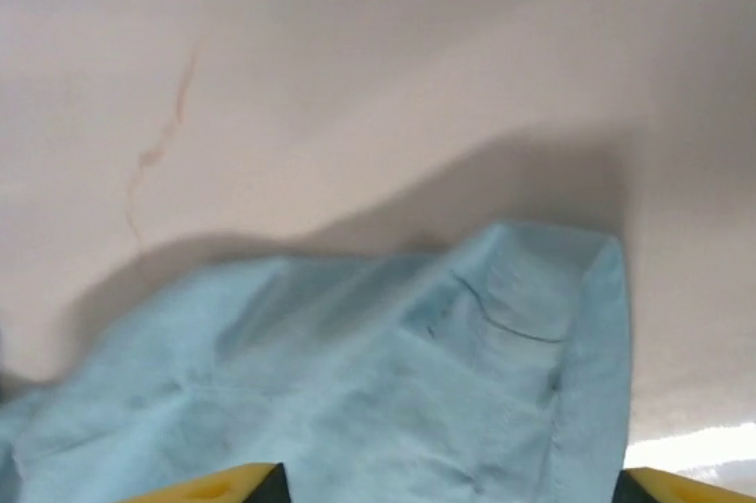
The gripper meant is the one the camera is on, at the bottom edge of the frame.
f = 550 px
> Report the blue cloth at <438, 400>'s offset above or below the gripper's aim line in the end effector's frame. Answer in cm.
It's 3.5 centimetres down in the gripper's frame.
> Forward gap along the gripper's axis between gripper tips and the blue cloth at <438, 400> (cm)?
7.1 centimetres ahead.
